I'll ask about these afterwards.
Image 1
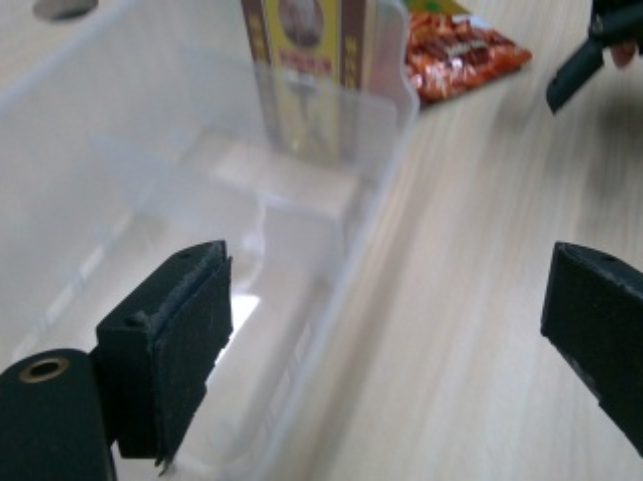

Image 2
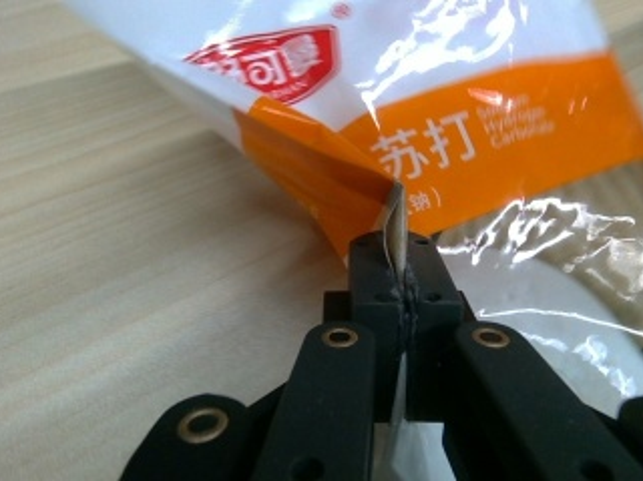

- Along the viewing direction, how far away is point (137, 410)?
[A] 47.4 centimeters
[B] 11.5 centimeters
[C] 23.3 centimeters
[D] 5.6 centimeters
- B
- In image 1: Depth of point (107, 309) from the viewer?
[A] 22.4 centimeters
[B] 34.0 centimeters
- A
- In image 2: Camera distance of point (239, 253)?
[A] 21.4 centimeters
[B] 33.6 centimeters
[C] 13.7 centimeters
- C
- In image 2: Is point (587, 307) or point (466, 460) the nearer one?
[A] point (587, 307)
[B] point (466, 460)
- B
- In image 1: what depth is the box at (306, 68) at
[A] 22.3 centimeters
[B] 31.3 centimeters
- A
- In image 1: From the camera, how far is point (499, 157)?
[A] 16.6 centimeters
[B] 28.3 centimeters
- B
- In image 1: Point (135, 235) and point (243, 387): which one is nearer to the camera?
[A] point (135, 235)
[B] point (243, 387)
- B
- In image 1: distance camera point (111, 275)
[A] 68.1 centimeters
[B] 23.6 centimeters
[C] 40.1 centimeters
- B
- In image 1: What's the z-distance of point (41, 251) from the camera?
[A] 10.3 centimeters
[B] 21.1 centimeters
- B
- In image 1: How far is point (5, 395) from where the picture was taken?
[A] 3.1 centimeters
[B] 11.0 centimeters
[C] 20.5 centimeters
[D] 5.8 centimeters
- D
